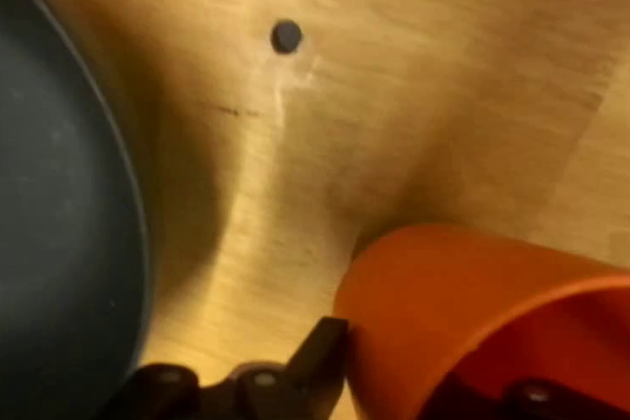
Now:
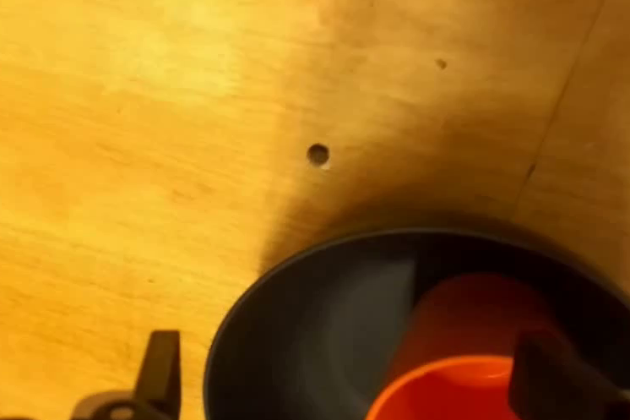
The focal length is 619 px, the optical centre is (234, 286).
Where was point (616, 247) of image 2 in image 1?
[156, 8]
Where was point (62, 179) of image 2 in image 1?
out of view
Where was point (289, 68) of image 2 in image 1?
out of view
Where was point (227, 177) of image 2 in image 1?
out of view
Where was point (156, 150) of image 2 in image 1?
out of view
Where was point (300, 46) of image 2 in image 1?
out of view
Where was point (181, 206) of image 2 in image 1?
out of view
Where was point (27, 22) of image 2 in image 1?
out of view
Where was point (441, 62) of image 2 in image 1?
out of view
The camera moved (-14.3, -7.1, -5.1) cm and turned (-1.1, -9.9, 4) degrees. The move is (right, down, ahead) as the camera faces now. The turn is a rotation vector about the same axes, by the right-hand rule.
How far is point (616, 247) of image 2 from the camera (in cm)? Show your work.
Match in image 1: (156, 8)
Lens distortion: small
Corrected for the turn = (156, 8) rotated by (1.1, 9.9, -4) degrees = (244, -1)
Parallax in x = 244 - 616 = -372 px
Pixels from centre = 244 - 234 = 10 px
Depth = (focal length × move right - pixels from centre × move ahead) / parallax = (619 × (-14.3) - 10 × (-5.1)) / (-372) = (-8851.7 - (-51)) / (-372) = -8800.7 / (-372) = 23.7 cm
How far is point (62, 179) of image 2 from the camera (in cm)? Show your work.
Match in image 1: out of view, so can't triangulate
Estimated depth ≈ 30.5 cm
